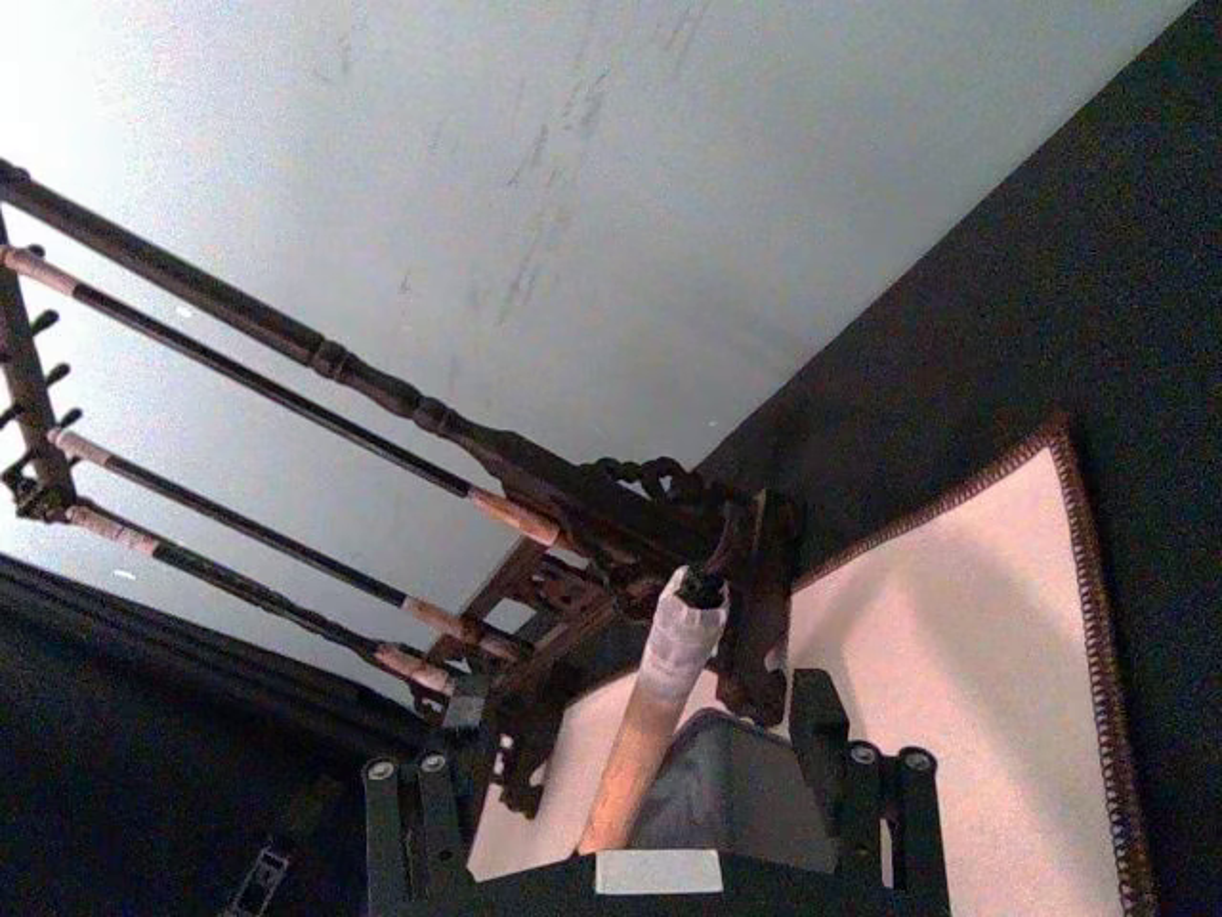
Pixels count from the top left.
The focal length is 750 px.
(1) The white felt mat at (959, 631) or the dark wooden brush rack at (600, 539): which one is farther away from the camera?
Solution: I'd go with the dark wooden brush rack.
